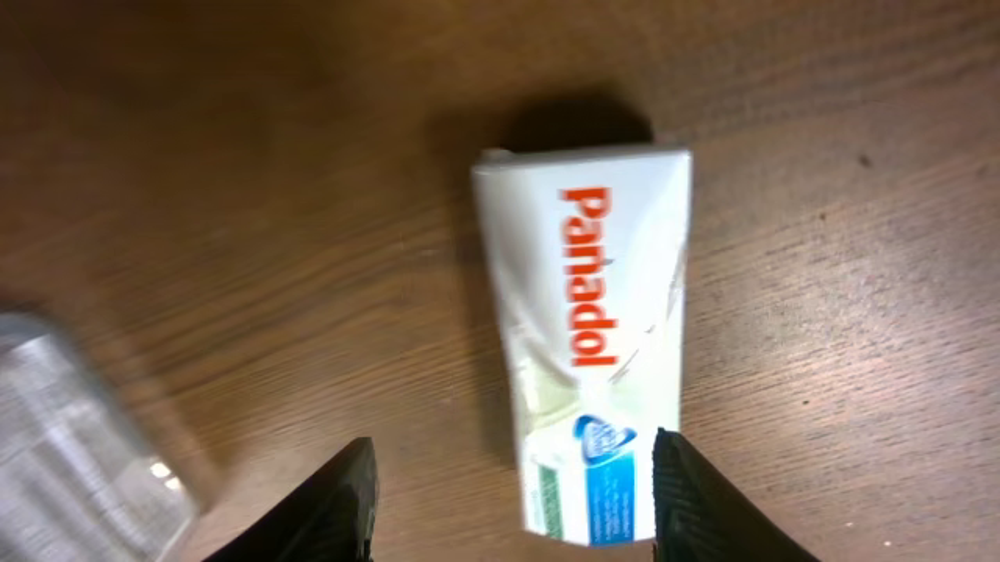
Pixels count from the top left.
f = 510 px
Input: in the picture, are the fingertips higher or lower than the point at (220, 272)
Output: The fingertips are lower in the picture.
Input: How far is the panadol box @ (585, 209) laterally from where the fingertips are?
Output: It comes to 22 millimeters to the right.
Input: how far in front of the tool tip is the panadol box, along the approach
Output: About 49 millimeters.
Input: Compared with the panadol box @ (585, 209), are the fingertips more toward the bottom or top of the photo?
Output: The fingertips are closer to the bottom edge than the panadol box @ (585, 209).
